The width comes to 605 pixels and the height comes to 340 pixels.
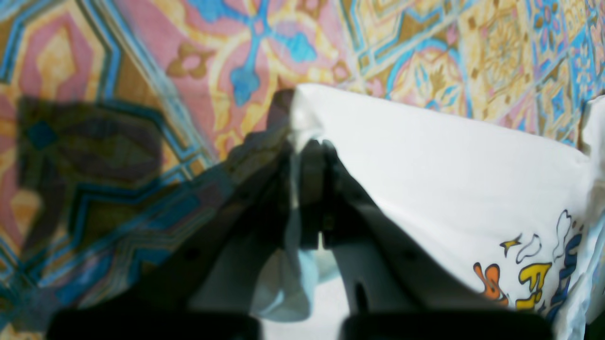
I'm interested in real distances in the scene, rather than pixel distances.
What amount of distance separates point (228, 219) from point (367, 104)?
0.338 feet

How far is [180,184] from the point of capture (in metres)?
0.11

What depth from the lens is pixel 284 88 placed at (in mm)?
124

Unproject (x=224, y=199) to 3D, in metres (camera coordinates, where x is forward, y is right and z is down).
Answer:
(0.118, -0.038, 0.013)

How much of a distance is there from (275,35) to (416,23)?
0.09 m

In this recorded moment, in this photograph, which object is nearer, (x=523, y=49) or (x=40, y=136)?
(x=40, y=136)

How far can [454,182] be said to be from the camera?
0.621ft

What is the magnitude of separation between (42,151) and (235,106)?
0.07m

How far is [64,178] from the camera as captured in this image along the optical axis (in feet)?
0.30

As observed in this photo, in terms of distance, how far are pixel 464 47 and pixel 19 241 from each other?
25.7 centimetres

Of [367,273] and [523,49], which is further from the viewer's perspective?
[523,49]

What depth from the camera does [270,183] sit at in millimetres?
92

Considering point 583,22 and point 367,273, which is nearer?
point 367,273

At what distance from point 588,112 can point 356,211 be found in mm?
397

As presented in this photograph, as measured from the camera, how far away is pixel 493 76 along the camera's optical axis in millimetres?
199

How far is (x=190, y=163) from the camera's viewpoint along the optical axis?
10.9cm

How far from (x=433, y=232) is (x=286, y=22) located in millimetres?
171

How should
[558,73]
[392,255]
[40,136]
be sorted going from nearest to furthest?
1. [392,255]
2. [40,136]
3. [558,73]

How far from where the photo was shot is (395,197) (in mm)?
168

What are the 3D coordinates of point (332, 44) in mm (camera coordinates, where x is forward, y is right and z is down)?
(132, 13, -66)

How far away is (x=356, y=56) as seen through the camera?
139mm

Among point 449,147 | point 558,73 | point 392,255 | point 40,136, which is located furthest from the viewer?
point 558,73

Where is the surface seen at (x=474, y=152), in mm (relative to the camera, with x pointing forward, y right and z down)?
(192, 126, -15)
